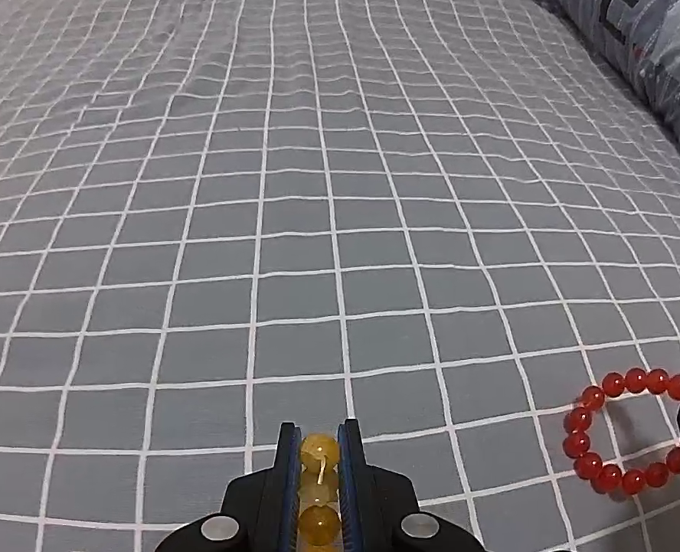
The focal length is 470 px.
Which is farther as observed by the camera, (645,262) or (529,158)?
(529,158)

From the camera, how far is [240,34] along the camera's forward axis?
56.5cm

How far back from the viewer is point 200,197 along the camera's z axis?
0.328 meters

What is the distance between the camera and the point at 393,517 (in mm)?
75

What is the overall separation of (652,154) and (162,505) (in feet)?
2.048

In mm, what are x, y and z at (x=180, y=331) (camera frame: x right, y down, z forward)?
(-87, 29, 244)

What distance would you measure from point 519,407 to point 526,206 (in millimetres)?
192

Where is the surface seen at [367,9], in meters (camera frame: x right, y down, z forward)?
(0.046, -0.418, 0.651)

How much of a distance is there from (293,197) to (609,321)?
0.775 ft

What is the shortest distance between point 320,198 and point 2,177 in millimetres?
290

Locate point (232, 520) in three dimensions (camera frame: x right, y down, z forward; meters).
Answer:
(-0.018, 0.040, 0.069)

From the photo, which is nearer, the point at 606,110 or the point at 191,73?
the point at 191,73

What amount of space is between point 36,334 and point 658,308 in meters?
0.418

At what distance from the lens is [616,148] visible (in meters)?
0.473

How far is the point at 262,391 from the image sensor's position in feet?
0.732

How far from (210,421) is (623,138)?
0.568m

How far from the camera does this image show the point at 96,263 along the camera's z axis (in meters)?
0.274

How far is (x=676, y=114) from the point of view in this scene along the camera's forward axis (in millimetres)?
515

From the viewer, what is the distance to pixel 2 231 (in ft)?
0.945

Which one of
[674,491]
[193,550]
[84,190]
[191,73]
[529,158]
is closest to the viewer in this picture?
[193,550]

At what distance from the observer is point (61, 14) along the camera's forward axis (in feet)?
1.974

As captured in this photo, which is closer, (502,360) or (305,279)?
(502,360)

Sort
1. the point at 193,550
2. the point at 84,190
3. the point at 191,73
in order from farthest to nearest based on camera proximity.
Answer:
the point at 191,73 → the point at 84,190 → the point at 193,550
